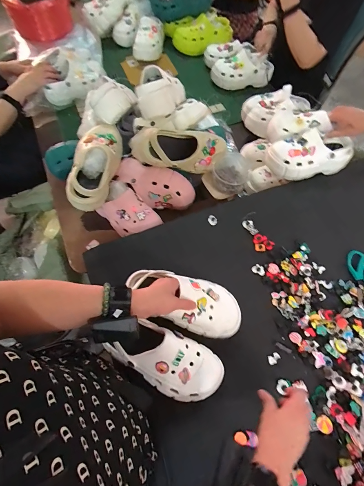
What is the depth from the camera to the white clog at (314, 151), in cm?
78.3
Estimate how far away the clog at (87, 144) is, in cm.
74.0
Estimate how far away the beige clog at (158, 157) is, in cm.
77.8
